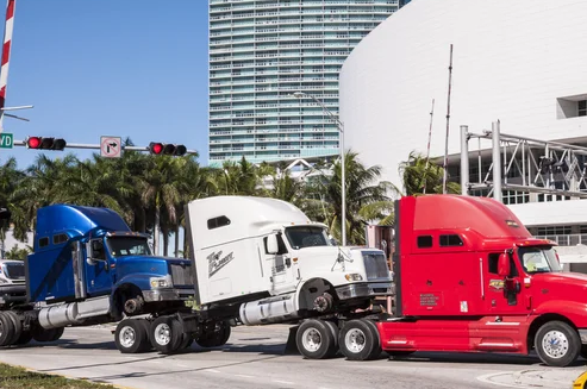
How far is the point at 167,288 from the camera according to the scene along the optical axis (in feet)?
86.7

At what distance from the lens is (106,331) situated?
127 ft

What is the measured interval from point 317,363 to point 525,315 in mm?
5021

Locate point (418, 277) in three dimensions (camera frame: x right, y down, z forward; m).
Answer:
(2.94, 1.96, 22.87)

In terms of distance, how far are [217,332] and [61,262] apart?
490cm

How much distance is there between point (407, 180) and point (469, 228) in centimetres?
4280

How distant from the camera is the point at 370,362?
76.1 ft

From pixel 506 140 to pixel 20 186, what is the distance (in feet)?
163

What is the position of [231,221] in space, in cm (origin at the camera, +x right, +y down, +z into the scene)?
(-161, 71, 2532)

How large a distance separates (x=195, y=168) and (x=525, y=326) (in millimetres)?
56895

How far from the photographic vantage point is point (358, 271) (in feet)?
78.7

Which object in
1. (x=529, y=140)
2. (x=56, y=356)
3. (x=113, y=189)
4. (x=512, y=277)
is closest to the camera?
(x=512, y=277)

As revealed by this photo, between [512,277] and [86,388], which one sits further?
[512,277]

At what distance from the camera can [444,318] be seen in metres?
22.5

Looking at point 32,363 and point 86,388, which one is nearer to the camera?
point 86,388

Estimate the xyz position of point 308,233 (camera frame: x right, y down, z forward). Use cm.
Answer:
(40, 101, 2504)

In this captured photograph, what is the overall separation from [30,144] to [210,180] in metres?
41.3

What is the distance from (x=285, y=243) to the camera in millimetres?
24587

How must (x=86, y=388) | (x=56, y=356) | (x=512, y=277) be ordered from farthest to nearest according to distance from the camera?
1. (x=56, y=356)
2. (x=512, y=277)
3. (x=86, y=388)

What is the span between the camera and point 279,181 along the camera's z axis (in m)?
67.9

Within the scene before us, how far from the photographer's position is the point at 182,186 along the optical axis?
246ft

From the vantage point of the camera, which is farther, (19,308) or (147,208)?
(147,208)

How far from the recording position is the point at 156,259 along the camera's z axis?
26.8 m
